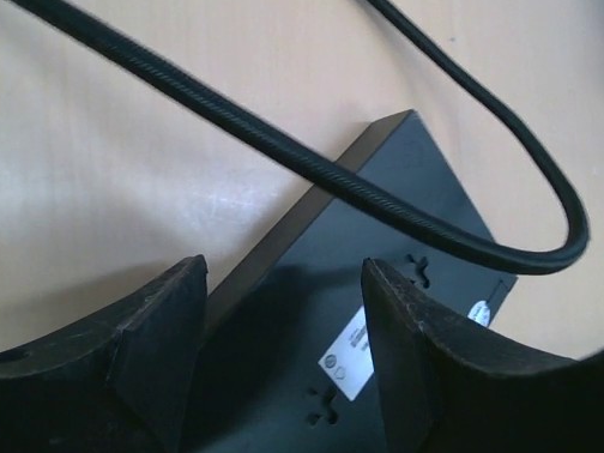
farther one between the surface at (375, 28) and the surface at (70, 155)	the surface at (375, 28)
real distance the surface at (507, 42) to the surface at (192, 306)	23.8 cm
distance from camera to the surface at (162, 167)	15.9 cm
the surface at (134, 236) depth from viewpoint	15.4 cm
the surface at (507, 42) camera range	26.6 cm
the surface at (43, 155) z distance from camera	14.1 cm
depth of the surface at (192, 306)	13.3 cm
